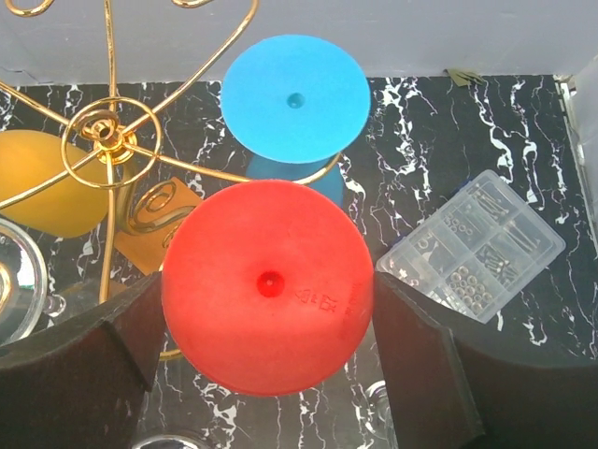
**distance from camera to the surface at <78, 222>?
A. 35.7 inches
B. 13.3 inches
C. 21.8 inches**
B. 13.3 inches

**Compare the depth of the surface at <110, 228> and the surface at <29, 166>; which is closer to the camera?
A. the surface at <110, 228>
B. the surface at <29, 166>**
A. the surface at <110, 228>

**Depth order question: does the surface at <507, 342> come after the surface at <284, 354> going away from the camera?
A. Yes
B. No**
B. No

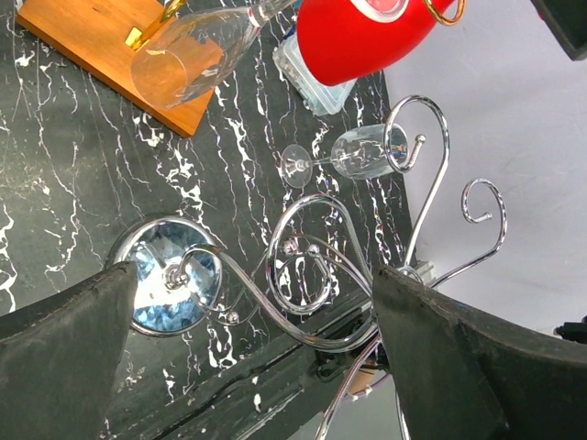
**distance from camera to the surface at <352, 334>?
A. 26.3 inches
B. 14.7 inches
C. 8.3 inches
D. 4.6 inches**
A. 26.3 inches

**Compare the depth of the silver rack near <157, 276> and the surface at <571, 302>; which is closer to the camera?
A. the silver rack near <157, 276>
B. the surface at <571, 302>**
A. the silver rack near <157, 276>

**Depth order question: does the surface at <221, 181> come after the surface at <480, 101> going away from the camera?
A. Yes
B. No**
B. No

